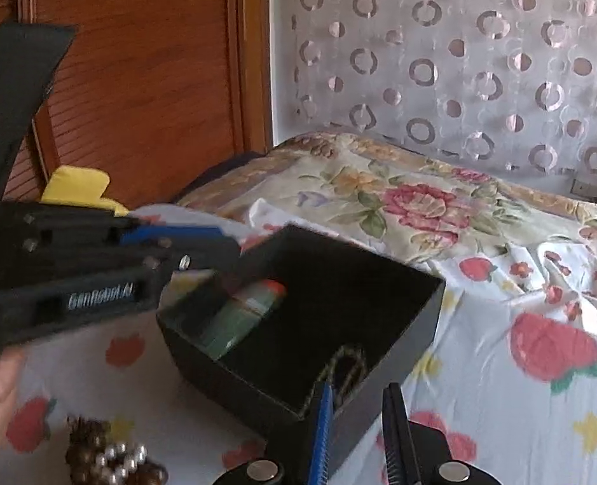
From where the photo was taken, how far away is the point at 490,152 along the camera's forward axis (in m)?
1.800

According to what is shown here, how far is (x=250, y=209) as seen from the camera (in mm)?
852

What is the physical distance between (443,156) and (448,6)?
2.679ft

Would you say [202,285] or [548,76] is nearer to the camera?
[202,285]

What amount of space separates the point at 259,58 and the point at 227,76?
982 millimetres

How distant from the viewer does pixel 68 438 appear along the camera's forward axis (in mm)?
206

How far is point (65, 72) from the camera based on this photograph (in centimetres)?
73.9

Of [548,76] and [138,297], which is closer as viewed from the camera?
[138,297]

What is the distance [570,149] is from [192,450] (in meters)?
2.015

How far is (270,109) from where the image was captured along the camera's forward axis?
2.349m

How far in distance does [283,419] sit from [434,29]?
1.982m

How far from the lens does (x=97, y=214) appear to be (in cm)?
18.7

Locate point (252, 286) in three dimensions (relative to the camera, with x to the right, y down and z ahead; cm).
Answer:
(-3.3, 3.1, 27.8)

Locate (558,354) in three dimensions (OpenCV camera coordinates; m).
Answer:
(0.188, 0.077, 0.231)

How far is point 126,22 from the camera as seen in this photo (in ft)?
2.735

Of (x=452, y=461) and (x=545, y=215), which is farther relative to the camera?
(x=545, y=215)

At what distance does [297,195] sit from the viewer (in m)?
1.053

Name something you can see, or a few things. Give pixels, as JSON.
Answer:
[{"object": "pale green bangle", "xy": [241, 315]}]
